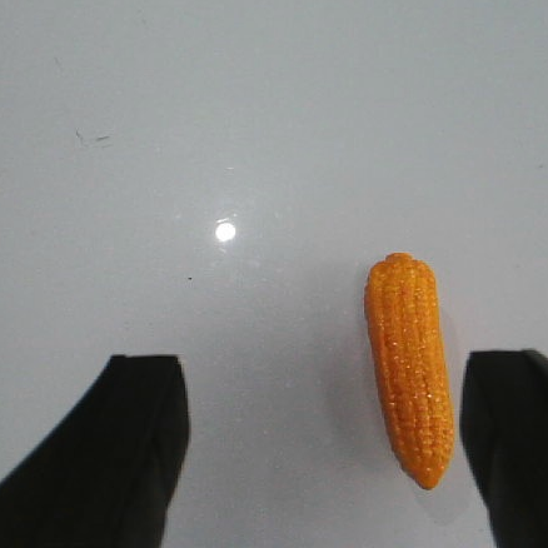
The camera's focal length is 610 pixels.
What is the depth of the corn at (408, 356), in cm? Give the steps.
Physical size ≈ 13.7 cm
Edge pixels: (395, 254), (425, 488)
Size in pixels = √((425 − 395)² + (488 − 254)²) = 236 px
Distance from the camera = focal length × physical size / size in pixels = 610 × 13.7 / 236 = 35.4 cm
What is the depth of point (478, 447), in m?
0.10
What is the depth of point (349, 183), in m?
0.47
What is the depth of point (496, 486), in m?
0.10
